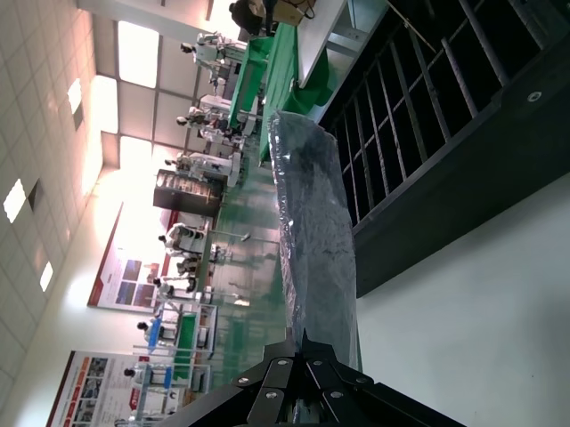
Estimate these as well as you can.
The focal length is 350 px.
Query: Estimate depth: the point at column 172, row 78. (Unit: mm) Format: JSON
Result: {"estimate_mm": 7779}
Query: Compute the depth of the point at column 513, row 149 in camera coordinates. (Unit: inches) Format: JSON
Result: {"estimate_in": 14.4}
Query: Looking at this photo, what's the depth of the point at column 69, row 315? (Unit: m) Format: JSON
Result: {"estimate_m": 7.383}
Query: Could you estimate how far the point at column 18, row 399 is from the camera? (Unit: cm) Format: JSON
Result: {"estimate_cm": 639.9}
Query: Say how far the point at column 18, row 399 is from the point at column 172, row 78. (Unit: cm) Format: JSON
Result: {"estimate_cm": 703.5}
